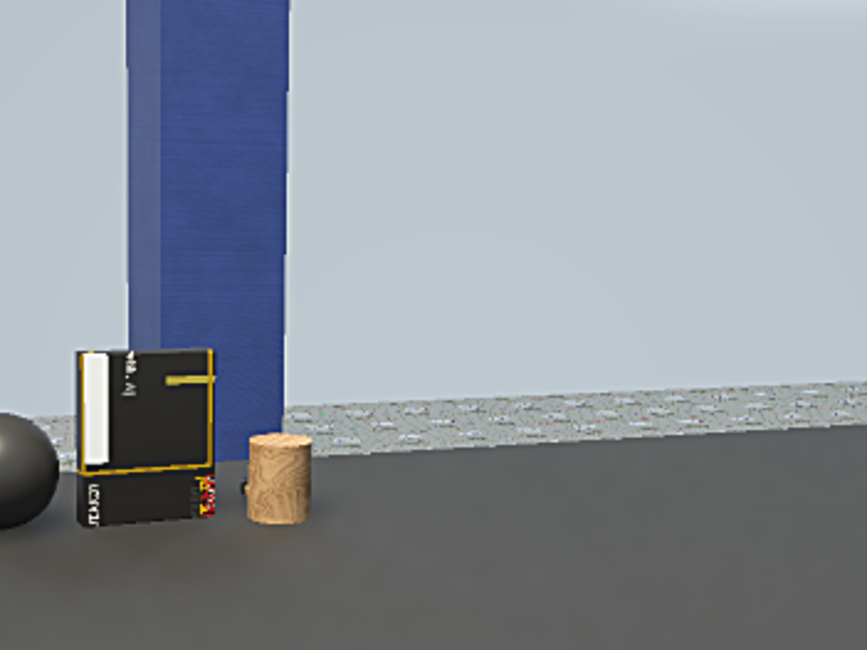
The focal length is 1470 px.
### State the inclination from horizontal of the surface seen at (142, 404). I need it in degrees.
About 90°

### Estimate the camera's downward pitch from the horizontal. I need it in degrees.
About 7°

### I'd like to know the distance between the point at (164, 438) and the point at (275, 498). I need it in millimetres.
About 74 millimetres

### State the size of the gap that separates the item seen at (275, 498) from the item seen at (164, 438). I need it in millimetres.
About 20 millimetres

